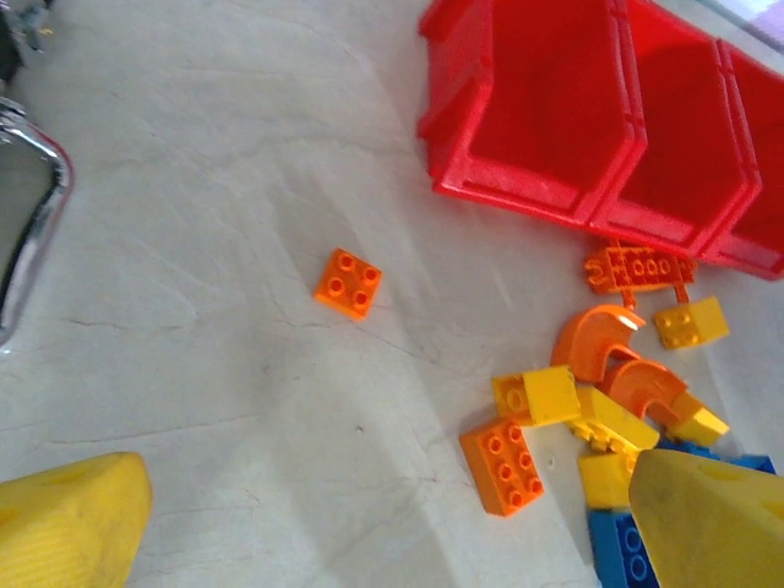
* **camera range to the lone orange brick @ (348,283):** 0.272 meters.
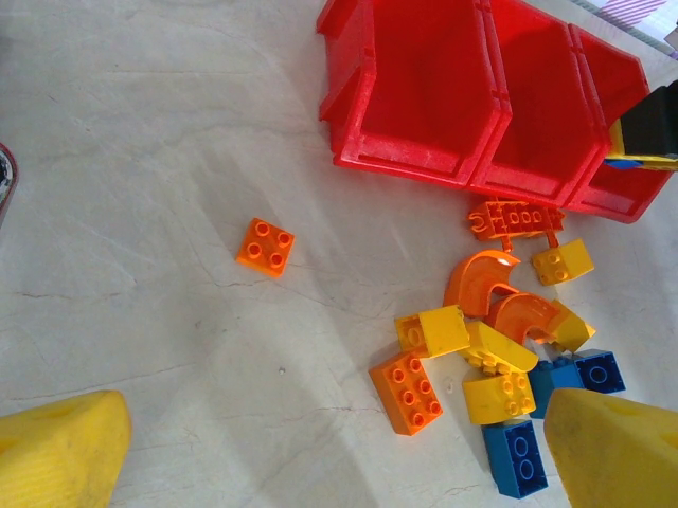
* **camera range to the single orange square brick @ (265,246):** 0.277 meters.
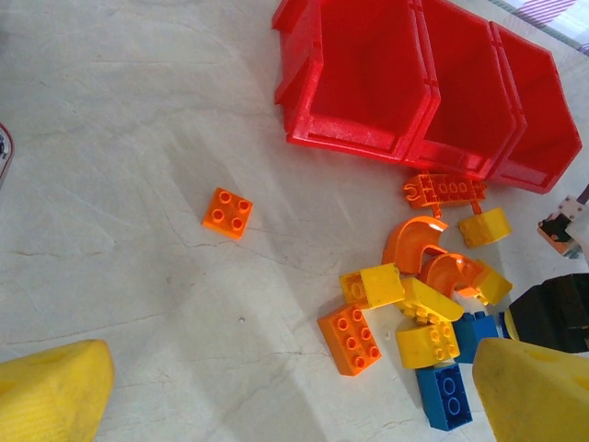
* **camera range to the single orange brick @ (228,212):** 0.278 meters.
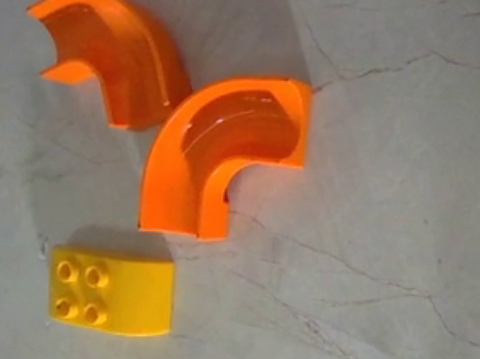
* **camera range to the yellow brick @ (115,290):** 0.267 meters.
